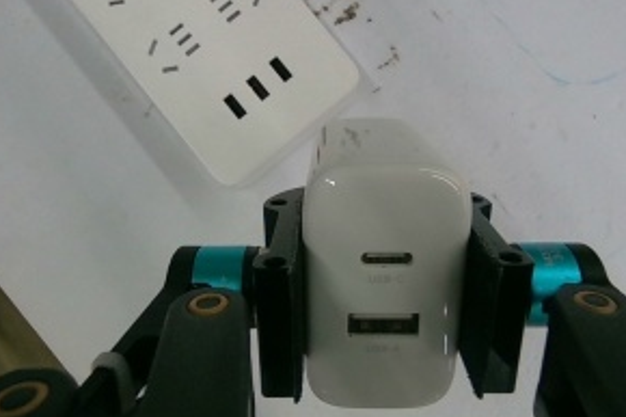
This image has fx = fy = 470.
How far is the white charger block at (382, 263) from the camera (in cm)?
8.4
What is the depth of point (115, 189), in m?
0.251
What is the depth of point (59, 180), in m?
0.251
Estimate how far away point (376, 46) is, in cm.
25.1
